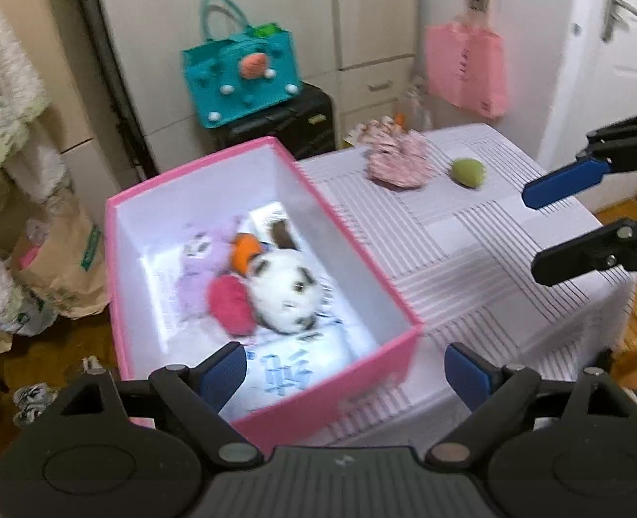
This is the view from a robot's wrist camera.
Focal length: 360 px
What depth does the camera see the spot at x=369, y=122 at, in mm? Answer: 1397 millimetres
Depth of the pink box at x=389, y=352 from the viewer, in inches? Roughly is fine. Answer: 9 inches
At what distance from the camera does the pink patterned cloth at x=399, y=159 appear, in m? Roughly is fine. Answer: 0.48 metres
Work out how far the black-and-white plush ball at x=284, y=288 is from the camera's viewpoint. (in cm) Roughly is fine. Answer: 32 centimetres
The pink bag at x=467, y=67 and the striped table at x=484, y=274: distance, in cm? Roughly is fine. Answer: 88 centimetres
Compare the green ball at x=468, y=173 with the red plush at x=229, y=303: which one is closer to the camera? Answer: The red plush
